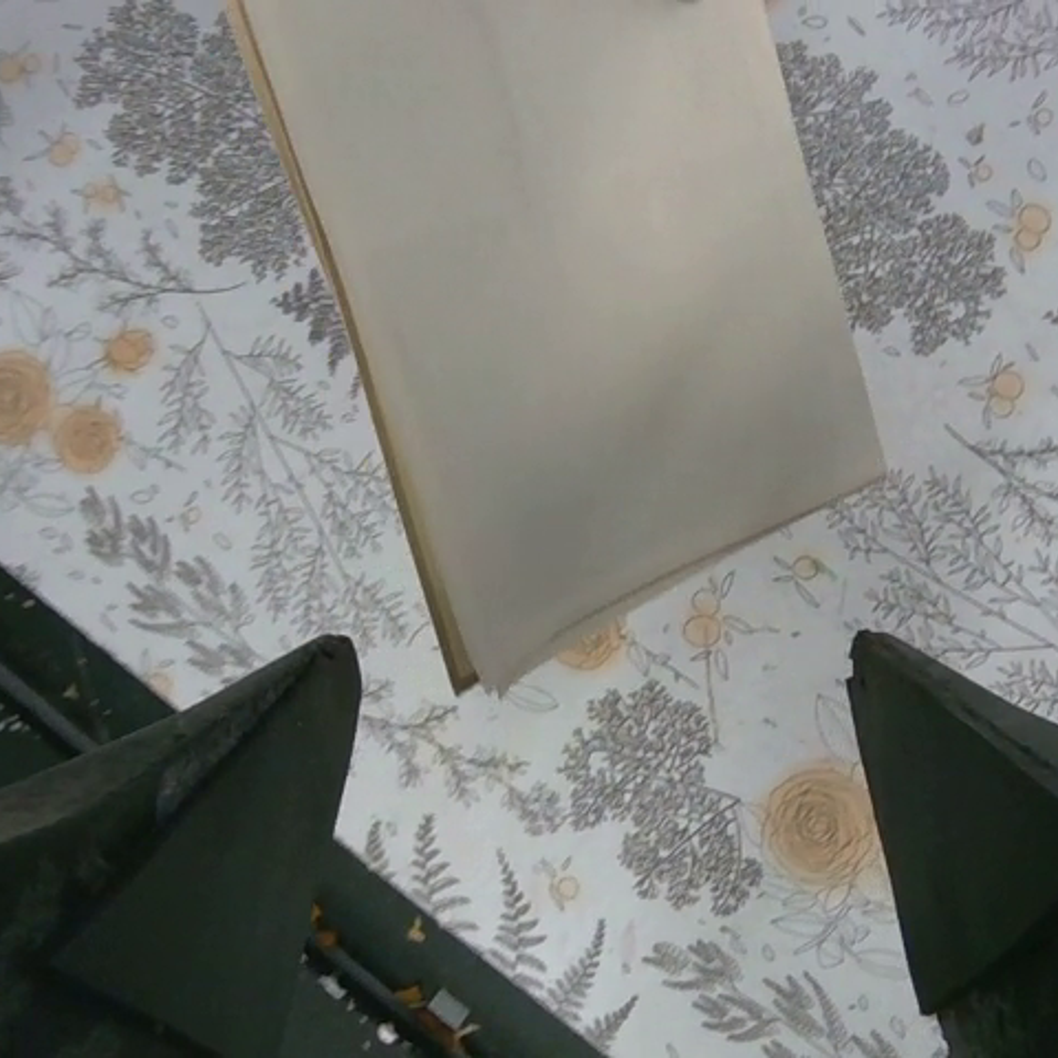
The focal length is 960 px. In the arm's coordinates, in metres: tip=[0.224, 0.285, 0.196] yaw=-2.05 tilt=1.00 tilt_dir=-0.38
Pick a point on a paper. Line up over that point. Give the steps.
Paper: pixel (541, 144)
Spot straight below the gripper: (692, 653)
Offset right in the picture ~ -0.005 m
Offset up in the picture ~ 0.075 m
Picture right, in the arm's axes = (cos(yaw), sin(yaw)) = (cos(-2.05), sin(-2.05)) = (-0.461, -0.887)
Picture up, in the arm's axes = (-sin(yaw), cos(yaw)) = (0.887, -0.461)
Move = offset right * picture right + offset up * picture up = -0.005 * (-0.461, -0.887) + 0.075 * (0.887, -0.461) = (0.069, -0.030) m
Target = tip + move = (0.224, 0.285) + (0.069, -0.030) = (0.293, 0.255) m
Distance to move = sqrt(0.069**2 + (-0.030)**2) = 0.075 m
Already lined up (within 0.02 m)? 0.075 >= 0.02, so no
